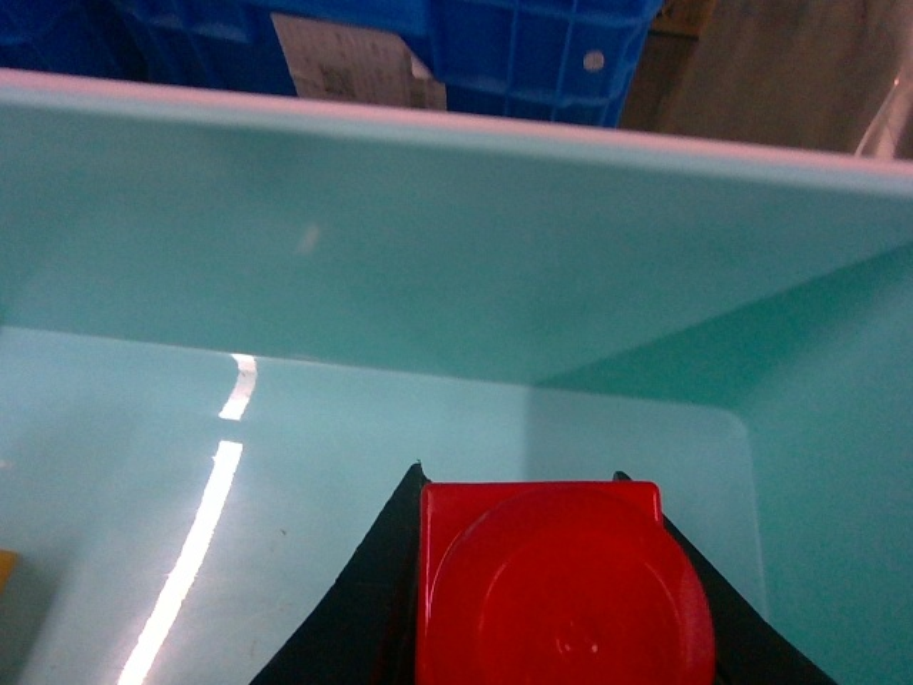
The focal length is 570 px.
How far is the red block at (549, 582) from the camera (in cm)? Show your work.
True size ≈ 3.2 cm
Endpoints: (418, 582), (701, 582)
Size in pixels = 701 - 418 = 283 px
Depth = focal length · true size / size in pixels = 570 · 3.2 / 283 = 6.4 cm
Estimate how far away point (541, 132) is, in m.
0.106
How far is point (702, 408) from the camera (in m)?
0.188
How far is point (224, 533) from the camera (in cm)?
17.1
